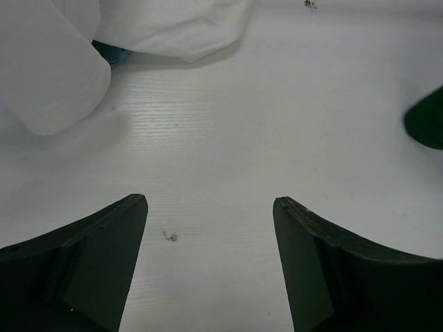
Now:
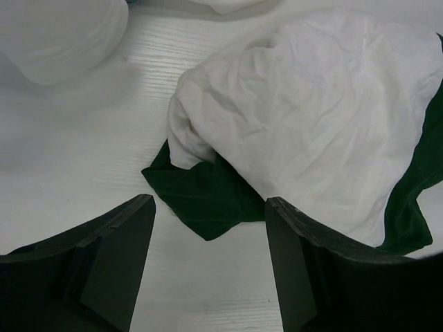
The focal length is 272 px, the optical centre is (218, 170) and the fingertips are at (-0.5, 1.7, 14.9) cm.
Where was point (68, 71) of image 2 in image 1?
[65, 122]
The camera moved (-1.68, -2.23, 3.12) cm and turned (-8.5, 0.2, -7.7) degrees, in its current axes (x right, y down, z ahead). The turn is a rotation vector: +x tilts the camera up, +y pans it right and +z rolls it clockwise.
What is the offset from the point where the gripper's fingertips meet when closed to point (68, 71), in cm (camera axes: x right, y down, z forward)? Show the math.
Match in image 1: (65, 122)
Lens distortion: small
With the camera's turn undone = (65, 122) rotated by (8.5, -0.2, 7.7) degrees = (68, 57)
Shift in y = 57 - 71 = -14 px
Pixels from centre = 57 - 170 = -113 px
Depth = (focal length * move down - pixels from centre * move ahead) / shift = (272 * (-2.23) - (-113) * 3.12) / (-14) = (-606.56 - (-352.56)) / (-14) = -254 / (-14) = 18.1 cm
Right of the camera ~ -10.2 cm
Down from the camera ~ -6.7 cm
From the fingertips = (right, down, depth) - fingertips = (-10.2, -6.7, 18.1) - (-0.5, 1.7, 14.9) = (-9.7, -8.4, 3.2) cm
Would closing now pinch that exact spot? no
